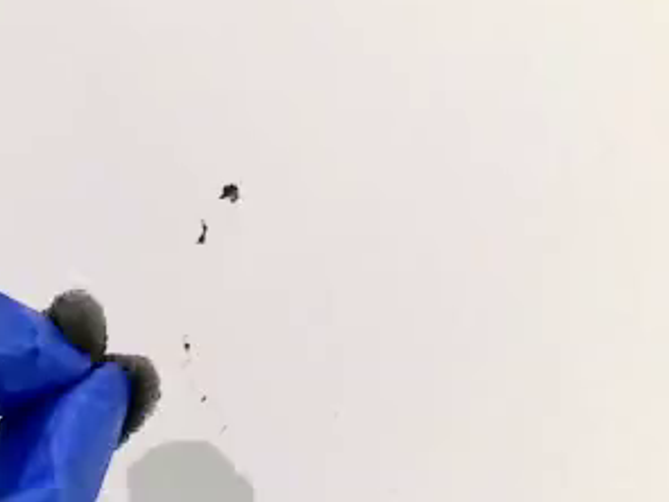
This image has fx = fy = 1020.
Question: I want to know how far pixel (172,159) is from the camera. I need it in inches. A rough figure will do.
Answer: 7 in.

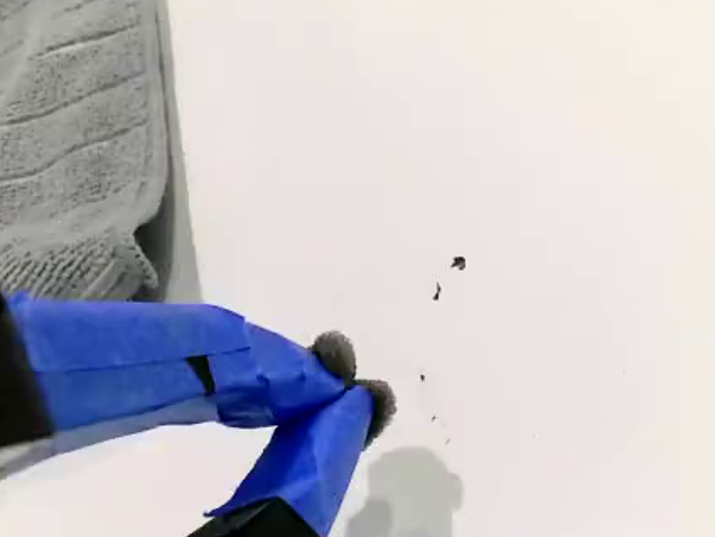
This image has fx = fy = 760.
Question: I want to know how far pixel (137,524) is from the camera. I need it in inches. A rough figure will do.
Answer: 8 in.

